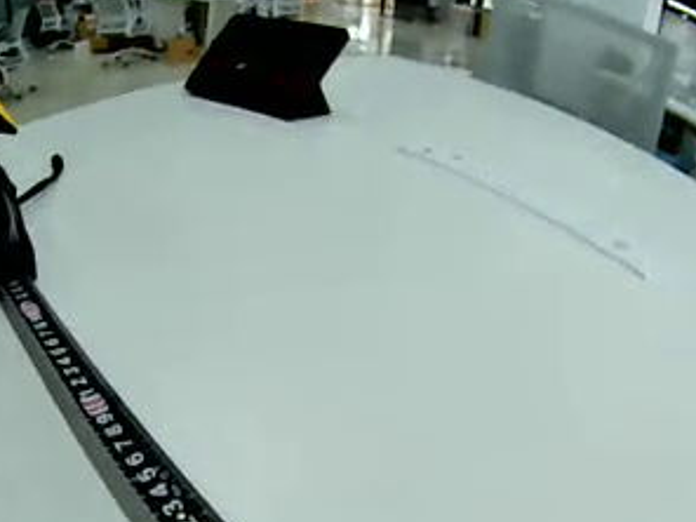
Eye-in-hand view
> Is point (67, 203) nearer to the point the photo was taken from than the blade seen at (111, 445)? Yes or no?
No
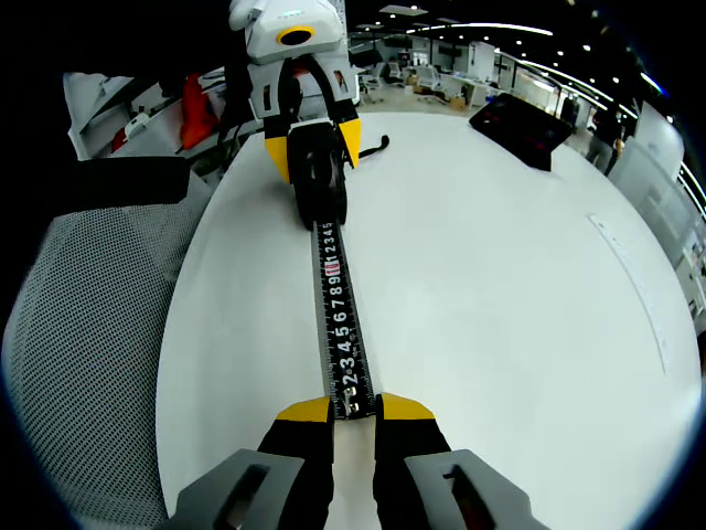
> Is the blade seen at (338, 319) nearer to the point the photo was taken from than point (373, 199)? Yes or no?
Yes
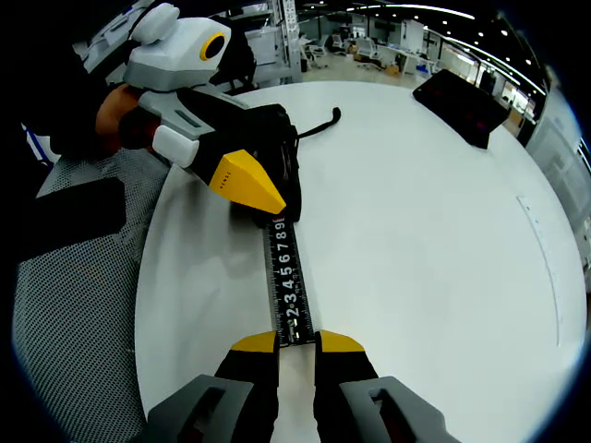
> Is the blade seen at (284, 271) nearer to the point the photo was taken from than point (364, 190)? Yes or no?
Yes
